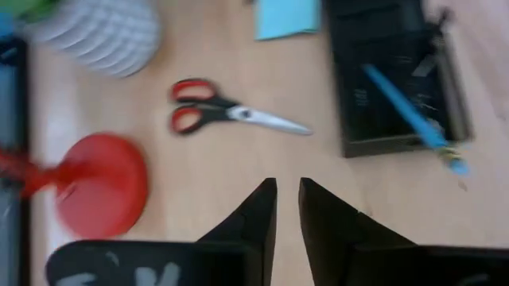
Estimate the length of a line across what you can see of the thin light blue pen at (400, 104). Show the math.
Actual size ≈ 14.4 cm
Opposite edges: (363, 66), (467, 173)
Size in pixels = √((467 - 363)² + (173 - 66)²) = 149 px
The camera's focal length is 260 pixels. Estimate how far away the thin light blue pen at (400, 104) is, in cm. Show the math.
Depth = focal length · actual size / size in pixels = 260 · 14.4 / 149 = 25.1 cm
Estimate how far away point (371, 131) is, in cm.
25.4
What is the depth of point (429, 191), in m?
0.247
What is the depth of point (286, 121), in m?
0.296
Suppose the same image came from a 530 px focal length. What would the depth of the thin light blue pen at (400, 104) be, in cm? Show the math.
Depth = focal length · actual size / size in pixels = 530 · 14.4 / 149 = 51.2 cm
